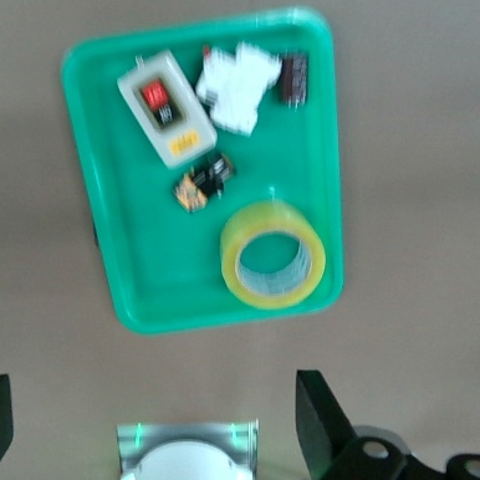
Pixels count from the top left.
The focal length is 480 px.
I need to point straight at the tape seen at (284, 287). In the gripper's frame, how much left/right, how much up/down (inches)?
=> 4.7 right, 2.7 down
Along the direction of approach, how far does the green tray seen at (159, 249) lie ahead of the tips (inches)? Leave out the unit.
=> 15.5
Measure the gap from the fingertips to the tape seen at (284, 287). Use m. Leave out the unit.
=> 0.394
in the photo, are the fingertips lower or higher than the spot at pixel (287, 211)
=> lower
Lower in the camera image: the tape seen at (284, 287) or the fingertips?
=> the fingertips
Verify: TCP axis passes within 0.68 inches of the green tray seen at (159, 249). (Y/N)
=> N
